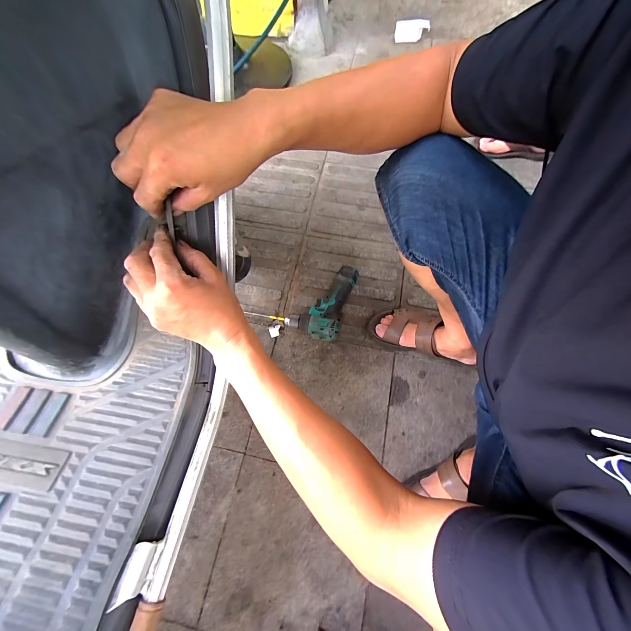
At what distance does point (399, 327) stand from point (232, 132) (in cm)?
53.3

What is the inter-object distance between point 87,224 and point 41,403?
266 mm

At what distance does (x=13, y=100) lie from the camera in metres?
0.187

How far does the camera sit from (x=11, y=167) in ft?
0.662

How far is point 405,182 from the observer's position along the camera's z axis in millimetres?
321

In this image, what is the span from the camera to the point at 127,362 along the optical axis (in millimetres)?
374

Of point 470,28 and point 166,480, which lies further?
point 470,28

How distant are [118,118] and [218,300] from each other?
0.603ft

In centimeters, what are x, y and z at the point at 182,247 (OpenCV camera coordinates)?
(-14.3, -7.3, 28.9)

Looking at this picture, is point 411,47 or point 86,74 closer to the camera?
point 86,74

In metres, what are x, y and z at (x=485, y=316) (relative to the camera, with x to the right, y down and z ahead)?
(0.246, 0.001, 0.388)

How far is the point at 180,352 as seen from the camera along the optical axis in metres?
0.369

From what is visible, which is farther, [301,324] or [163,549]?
[301,324]

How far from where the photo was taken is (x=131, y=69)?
234 millimetres

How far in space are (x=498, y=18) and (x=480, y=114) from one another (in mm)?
1587

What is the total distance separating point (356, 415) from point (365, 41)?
4.721ft

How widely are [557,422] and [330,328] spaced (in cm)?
46.4

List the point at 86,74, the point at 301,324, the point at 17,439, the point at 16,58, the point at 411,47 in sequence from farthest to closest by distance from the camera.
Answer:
the point at 411,47
the point at 301,324
the point at 17,439
the point at 86,74
the point at 16,58

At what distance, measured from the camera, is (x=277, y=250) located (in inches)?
30.49

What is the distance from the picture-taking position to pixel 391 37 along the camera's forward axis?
114.5 centimetres

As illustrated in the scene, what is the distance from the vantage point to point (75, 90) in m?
0.211

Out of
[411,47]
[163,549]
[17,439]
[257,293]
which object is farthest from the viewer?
[411,47]

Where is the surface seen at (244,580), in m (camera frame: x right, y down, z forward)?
(-0.140, 0.517, 0.523)
